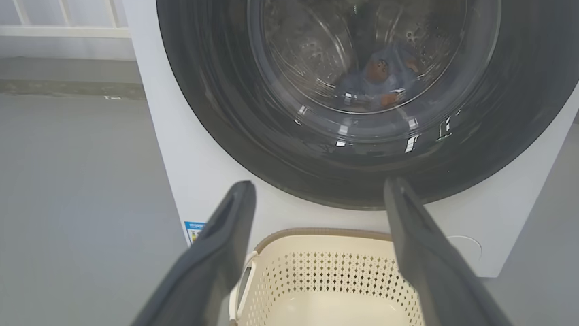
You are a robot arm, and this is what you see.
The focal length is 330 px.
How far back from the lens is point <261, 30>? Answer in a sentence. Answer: It's roughly 399 millimeters from the lens.
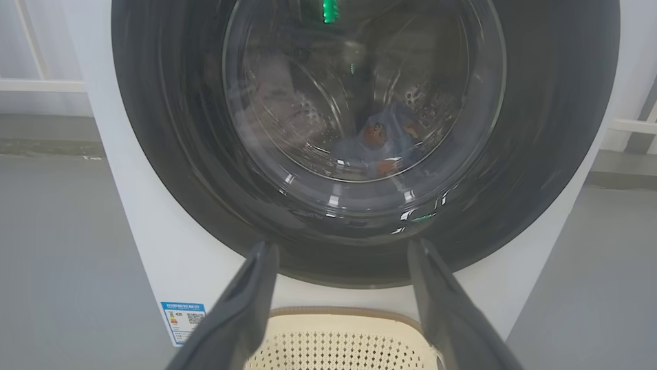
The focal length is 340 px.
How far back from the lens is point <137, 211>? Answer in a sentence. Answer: It's roughly 430 millimeters from the lens.
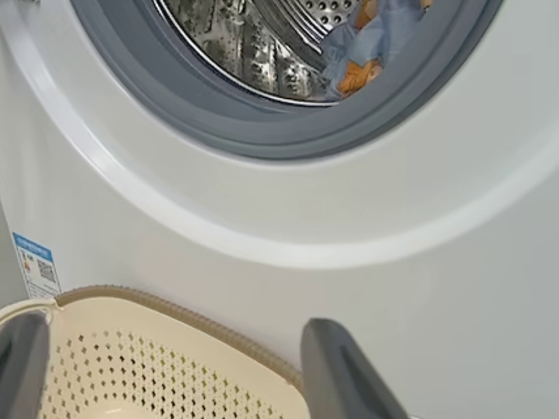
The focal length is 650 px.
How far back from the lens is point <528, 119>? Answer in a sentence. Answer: It's roughly 350 millimeters from the lens.
